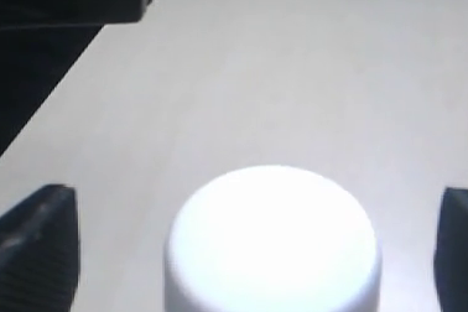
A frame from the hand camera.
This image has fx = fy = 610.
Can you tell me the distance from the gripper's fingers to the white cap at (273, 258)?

~1.6 centimetres

